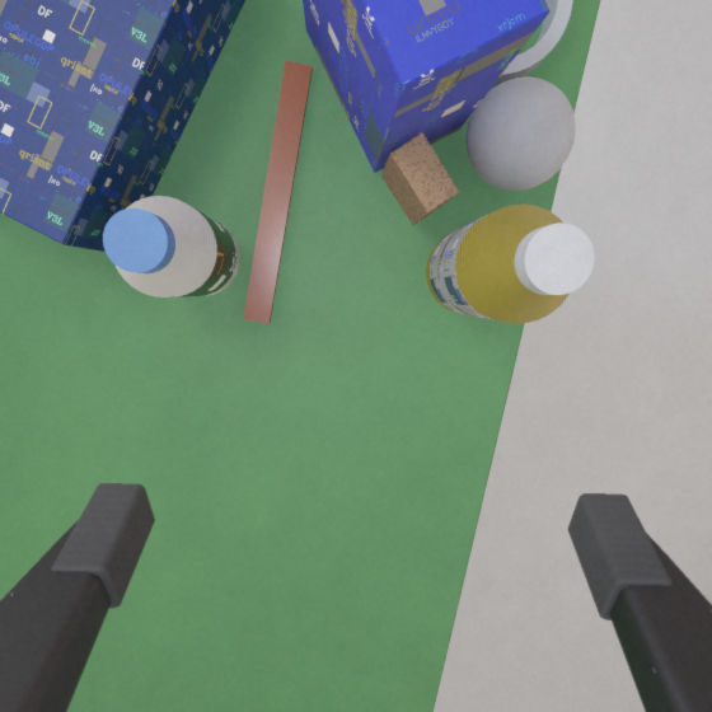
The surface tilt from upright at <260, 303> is 90°.
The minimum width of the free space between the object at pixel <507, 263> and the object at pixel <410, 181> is 2 cm.
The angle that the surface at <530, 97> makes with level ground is 25°.
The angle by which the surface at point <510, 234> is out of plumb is 29°.
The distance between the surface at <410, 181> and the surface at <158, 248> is 15 cm.
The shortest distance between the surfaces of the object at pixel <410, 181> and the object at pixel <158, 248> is 11 cm.
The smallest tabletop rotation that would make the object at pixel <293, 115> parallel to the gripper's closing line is 80°.
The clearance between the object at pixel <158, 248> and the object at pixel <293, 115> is 1 cm.
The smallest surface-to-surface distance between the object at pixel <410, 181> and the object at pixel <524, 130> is 3 cm.
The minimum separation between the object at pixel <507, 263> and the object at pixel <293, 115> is 10 cm.
